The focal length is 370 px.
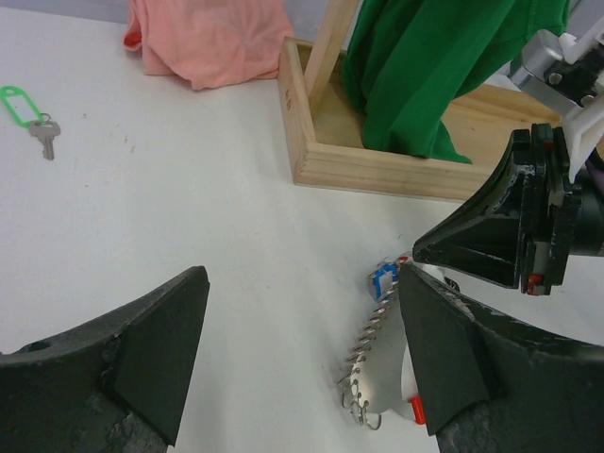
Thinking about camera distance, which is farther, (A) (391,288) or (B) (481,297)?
(B) (481,297)

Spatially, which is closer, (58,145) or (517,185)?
(517,185)

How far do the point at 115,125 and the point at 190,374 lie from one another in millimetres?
343

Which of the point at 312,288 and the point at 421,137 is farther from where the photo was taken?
the point at 421,137

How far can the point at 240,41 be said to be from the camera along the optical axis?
19.09 inches

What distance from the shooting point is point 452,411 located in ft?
0.31

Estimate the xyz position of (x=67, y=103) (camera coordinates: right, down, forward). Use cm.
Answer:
(-25.2, -12.9, 38.3)

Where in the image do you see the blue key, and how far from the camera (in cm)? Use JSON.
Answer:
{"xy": [382, 279], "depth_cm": 33.7}

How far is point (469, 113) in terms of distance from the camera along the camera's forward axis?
62.4 cm

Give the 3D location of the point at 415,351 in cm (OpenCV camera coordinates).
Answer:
(3.7, 4.3, 12.6)

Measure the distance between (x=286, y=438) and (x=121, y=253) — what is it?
191 millimetres

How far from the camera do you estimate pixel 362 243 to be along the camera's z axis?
383mm

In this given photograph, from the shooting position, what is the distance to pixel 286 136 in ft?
1.48

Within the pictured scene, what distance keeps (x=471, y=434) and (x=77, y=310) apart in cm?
27.1

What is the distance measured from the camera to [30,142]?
1.112 feet

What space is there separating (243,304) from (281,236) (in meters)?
0.08

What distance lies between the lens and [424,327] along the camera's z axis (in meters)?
0.12

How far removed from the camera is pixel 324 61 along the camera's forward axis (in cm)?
39.4
